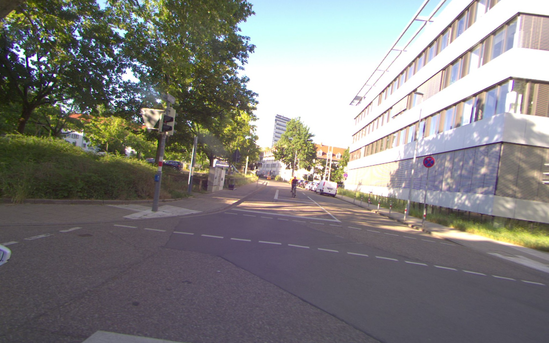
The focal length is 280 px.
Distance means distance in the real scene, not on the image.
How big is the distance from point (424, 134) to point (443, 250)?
21860mm

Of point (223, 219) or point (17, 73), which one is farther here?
point (17, 73)

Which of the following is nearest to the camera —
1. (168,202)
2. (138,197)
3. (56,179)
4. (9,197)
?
(9,197)

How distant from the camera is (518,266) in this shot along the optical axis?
824 cm

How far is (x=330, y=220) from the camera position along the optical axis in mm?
11829

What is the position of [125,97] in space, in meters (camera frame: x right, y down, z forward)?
(-9.38, -4.91, 17.56)

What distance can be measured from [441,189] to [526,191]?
20.9 feet

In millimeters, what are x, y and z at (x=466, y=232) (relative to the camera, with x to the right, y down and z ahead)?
(9564, 2586, 14165)

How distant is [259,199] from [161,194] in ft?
28.0

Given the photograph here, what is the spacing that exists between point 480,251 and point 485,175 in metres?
10.2

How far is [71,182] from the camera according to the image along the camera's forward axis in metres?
7.89

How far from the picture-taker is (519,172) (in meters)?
16.7

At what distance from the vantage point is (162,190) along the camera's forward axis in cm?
1108

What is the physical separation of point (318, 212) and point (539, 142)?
46.0 feet

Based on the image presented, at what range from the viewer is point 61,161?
332 inches

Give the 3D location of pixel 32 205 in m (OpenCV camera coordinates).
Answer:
(-6.02, 0.64, 6.99)

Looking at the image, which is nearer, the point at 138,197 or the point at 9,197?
the point at 9,197

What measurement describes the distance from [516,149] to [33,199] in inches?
894

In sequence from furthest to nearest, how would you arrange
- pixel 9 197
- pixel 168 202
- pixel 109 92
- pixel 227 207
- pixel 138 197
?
pixel 109 92 > pixel 227 207 > pixel 168 202 > pixel 138 197 > pixel 9 197

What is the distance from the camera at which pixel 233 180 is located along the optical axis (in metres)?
27.5

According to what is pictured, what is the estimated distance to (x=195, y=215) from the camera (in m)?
9.23

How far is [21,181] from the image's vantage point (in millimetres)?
7143

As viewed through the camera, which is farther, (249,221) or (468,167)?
(468,167)
